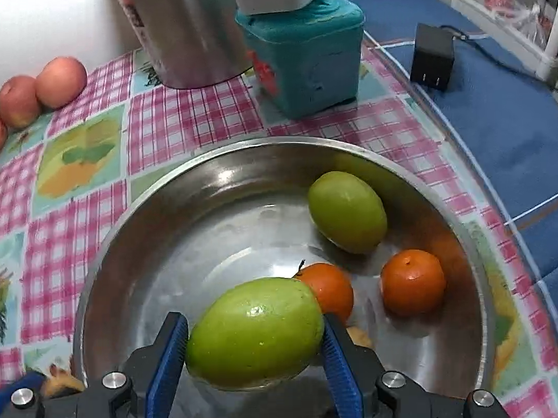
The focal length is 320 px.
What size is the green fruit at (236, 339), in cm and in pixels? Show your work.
Physical span ≈ 4.9 cm
Endpoints: (186, 356), (321, 313)
Span in pixels = √((321 - 186)² + (356 - 313)²) = 142 px
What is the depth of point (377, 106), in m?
0.234
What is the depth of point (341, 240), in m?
0.168
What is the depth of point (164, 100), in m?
0.289
